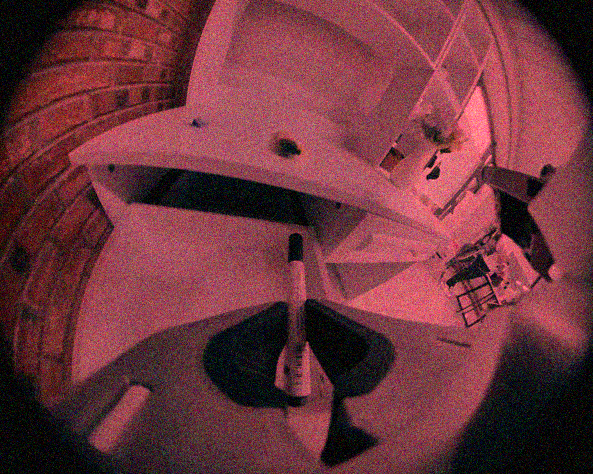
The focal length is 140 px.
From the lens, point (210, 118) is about 19.3 cm away.
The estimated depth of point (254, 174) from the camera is 12.0 cm.
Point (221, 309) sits 19.6 cm from the camera.
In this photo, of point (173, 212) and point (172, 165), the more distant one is point (173, 212).
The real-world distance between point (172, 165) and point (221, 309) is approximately 20.8 cm.
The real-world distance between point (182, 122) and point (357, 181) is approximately 29.9 cm.
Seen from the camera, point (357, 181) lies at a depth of 21.3 cm.
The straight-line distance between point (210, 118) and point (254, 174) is 22.1 cm.
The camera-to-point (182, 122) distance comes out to 14.4 cm.
